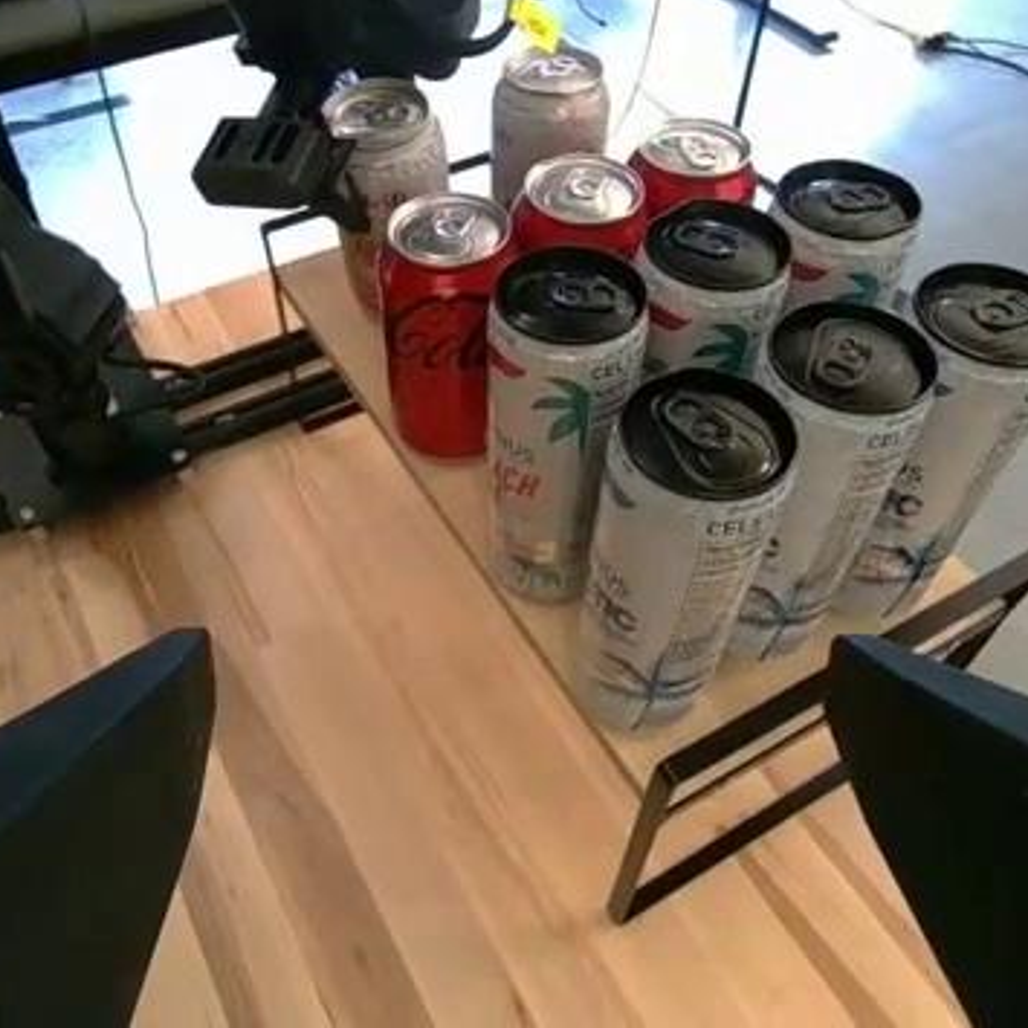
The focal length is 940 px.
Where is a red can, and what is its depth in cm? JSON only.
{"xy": [447, 256], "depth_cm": 40.0}
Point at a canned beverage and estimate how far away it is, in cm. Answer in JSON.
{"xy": [569, 317], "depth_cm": 32.3}
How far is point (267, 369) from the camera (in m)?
0.735
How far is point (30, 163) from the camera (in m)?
2.455
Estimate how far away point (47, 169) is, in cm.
243.7
